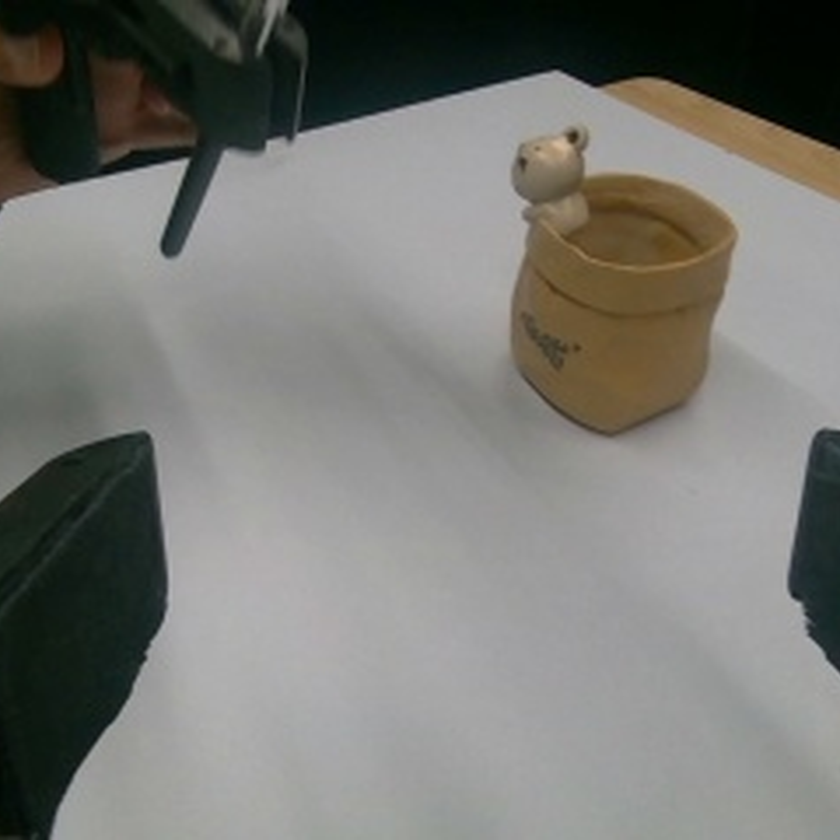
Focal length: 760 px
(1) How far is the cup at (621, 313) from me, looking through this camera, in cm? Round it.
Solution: 27
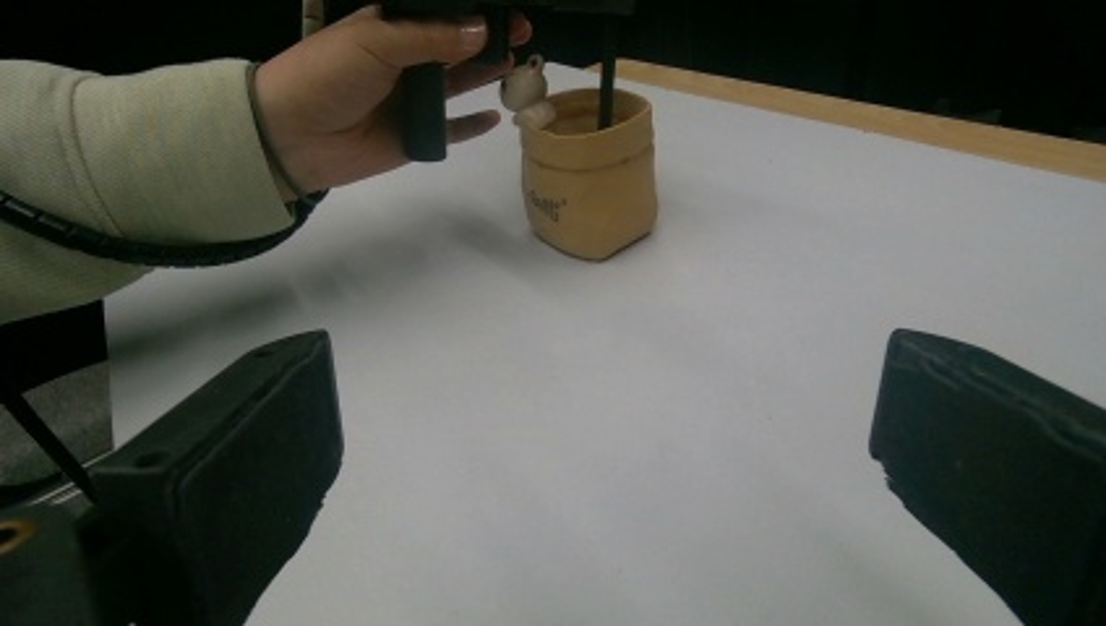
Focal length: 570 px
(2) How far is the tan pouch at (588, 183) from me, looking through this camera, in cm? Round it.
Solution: 30
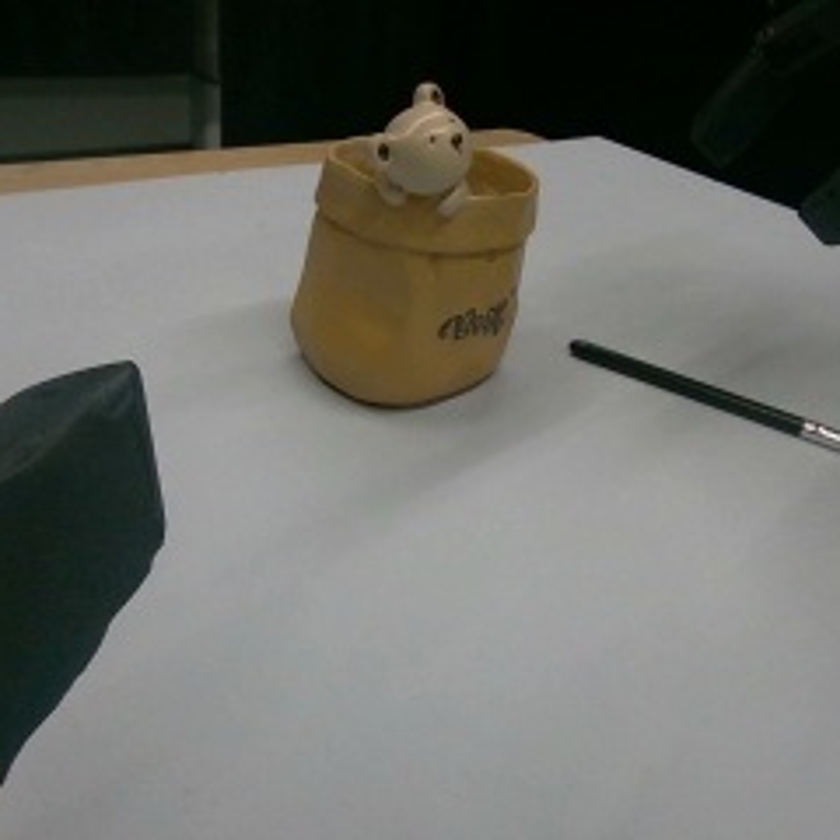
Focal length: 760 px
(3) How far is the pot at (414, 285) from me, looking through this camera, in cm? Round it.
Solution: 25
